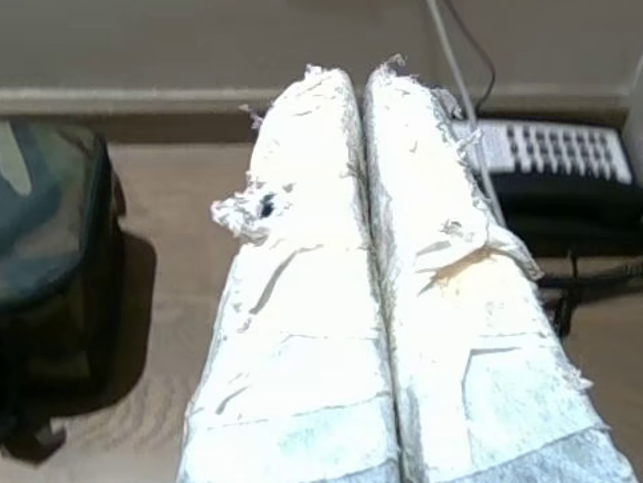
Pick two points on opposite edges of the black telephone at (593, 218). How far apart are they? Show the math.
Real size: about 20.5 cm
Endpoints: (547, 121), (628, 291)
Size in pixels = sqrt((628 - 547)^2 + (291 - 121)^2) = 188 px
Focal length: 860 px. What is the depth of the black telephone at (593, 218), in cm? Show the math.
Depth = focal length * real size / size in pixels = 860 * 20.5 / 188 = 93.8 cm
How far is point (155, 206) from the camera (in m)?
0.95
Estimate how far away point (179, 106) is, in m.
0.96
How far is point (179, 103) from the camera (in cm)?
95.8
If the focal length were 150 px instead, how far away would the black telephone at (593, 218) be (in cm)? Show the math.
Depth = focal length * real size / size in pixels = 150 * 20.5 / 188 = 16.4 cm
